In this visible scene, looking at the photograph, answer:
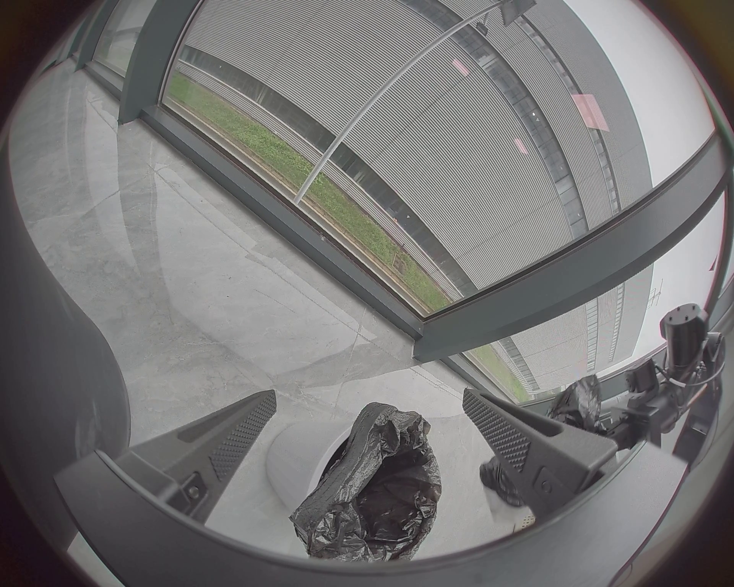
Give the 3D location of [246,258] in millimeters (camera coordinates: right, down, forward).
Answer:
(-311, -93, 455)

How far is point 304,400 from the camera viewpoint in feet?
1.345

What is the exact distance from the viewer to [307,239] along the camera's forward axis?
56.7 centimetres

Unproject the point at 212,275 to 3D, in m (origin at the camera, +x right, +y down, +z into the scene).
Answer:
(-0.353, -0.044, 0.380)

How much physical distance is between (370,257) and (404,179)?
0.275 meters

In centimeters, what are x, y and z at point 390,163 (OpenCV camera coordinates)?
(6.0, -34.2, 45.5)

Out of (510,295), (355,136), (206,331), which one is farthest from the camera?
(510,295)

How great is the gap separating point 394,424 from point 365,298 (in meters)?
0.482

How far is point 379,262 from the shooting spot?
2.220 feet

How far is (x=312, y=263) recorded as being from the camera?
1.967 ft

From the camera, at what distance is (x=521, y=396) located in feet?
3.981

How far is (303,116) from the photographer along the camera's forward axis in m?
0.387

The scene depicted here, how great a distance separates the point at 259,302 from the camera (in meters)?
0.438

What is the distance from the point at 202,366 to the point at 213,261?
0.240 m

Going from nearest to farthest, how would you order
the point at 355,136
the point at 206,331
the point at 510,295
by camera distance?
the point at 206,331 < the point at 355,136 < the point at 510,295

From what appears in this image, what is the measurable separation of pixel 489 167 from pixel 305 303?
2.059 ft

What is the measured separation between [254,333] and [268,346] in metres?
0.045

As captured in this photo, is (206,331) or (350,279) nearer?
(206,331)

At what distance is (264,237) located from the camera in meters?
0.517

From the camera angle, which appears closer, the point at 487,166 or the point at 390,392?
the point at 487,166

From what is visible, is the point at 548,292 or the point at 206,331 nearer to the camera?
the point at 206,331

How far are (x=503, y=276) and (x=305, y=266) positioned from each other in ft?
2.150

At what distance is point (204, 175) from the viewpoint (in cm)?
43.6
